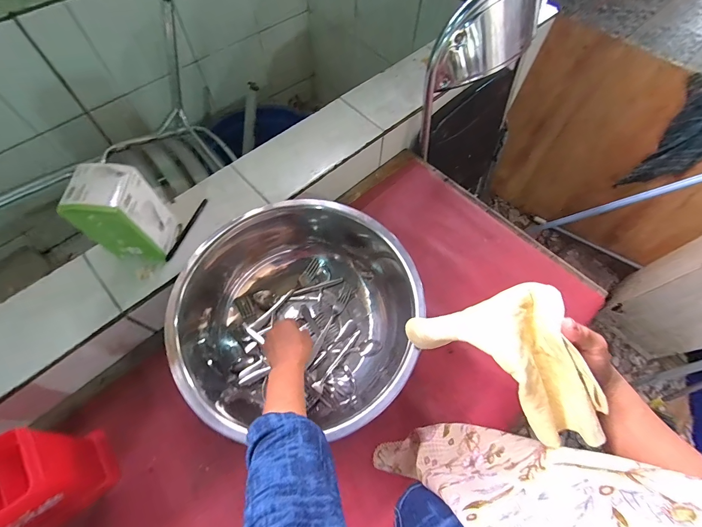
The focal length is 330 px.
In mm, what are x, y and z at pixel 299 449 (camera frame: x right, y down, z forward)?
(-50, 182, 324)

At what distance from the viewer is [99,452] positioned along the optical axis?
520 mm

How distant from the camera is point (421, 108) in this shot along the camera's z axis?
0.731 meters

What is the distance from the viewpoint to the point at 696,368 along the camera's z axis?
1.192 metres

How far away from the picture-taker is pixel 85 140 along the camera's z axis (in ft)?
4.097

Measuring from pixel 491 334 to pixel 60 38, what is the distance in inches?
56.75

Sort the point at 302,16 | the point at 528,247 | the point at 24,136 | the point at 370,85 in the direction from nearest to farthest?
1. the point at 528,247
2. the point at 370,85
3. the point at 24,136
4. the point at 302,16

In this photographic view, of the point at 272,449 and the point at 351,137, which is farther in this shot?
the point at 351,137

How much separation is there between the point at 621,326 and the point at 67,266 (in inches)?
68.06

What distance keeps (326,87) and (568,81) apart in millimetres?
1045

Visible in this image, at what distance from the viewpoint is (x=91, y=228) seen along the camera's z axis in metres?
0.468

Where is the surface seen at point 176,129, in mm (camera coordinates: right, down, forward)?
(-713, -548, 1354)

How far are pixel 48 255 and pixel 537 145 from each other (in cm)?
210.6

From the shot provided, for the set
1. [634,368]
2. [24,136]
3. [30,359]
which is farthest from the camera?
[634,368]

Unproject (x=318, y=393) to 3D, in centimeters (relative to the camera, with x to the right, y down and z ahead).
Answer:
(-5.5, 22.1, 56.4)

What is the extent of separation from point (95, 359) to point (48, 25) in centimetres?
106.2

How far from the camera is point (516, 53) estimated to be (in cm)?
76.1

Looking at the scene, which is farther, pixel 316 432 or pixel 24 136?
pixel 24 136

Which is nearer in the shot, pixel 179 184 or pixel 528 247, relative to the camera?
pixel 528 247

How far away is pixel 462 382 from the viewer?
0.543 metres

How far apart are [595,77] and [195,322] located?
1.430m

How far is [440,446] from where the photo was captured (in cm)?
48.7

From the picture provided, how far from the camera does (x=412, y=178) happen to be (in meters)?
0.765
